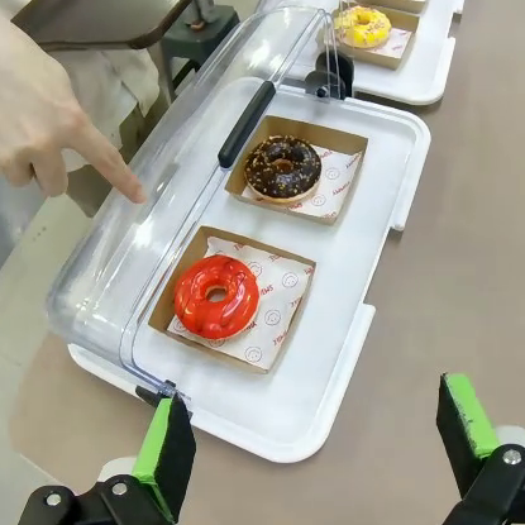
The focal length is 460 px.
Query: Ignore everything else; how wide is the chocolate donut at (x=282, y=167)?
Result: around 9.1 cm
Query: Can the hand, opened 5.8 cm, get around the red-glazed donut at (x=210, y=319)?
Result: no
